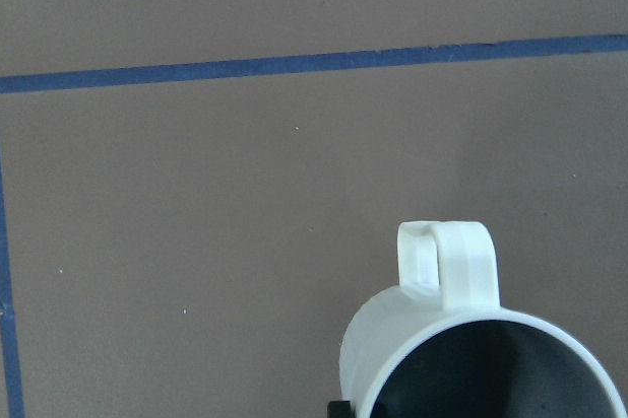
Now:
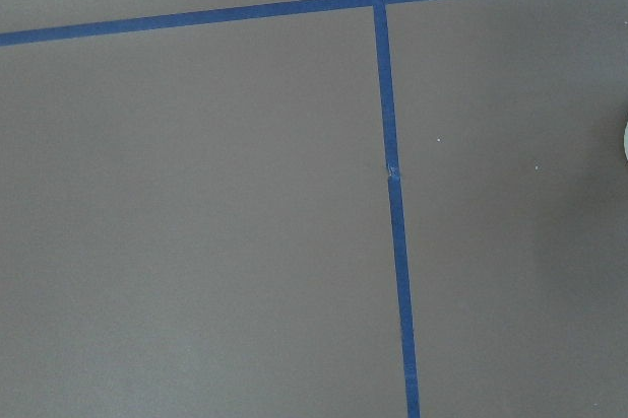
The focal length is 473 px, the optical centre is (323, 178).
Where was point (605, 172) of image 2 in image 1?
[273, 319]
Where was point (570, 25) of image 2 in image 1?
[227, 130]
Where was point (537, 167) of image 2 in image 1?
[186, 310]
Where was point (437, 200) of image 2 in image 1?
[62, 346]
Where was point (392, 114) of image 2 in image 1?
[4, 234]
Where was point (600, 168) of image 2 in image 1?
[266, 314]
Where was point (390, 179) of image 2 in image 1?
[2, 317]
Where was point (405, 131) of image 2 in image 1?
[21, 257]
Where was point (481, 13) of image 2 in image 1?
[114, 110]
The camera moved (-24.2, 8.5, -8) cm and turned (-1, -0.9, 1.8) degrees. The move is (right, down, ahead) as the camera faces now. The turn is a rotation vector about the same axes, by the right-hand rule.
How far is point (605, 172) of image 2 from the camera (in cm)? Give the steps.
Same point in image 1: (273, 319)
Lens distortion: small
Without the rotation = (273, 319) rotated by (1, 0.9, -1.8) degrees = (285, 311)
Parallax in x = 285 - 605 = -320 px
Pixels from centre = 285 - 323 = -38 px
Depth = (focal length · move right - pixels from centre · move ahead) / parallax = (473 · (-24.2) - (-38) · (-8)) / (-320) = (-11446.6 - 304) / (-320) = -11750.6 / (-320) = 36.7 cm
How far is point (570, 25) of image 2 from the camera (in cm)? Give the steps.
Same point in image 1: (227, 130)
Lens distortion: small
Without the rotation = (227, 130) rotated by (1, 0.9, -1.8) degrees = (233, 125)
Parallax in x = 233 - 570 = -337 px
Pixels from centre = 233 - 323 = -90 px
Depth = (focal length · move right - pixels from centre · move ahead) / parallax = (473 · (-24.2) - (-90) · (-8)) / (-337) = (-11446.6 - 720) / (-337) = -12166.6 / (-337) = 36.1 cm
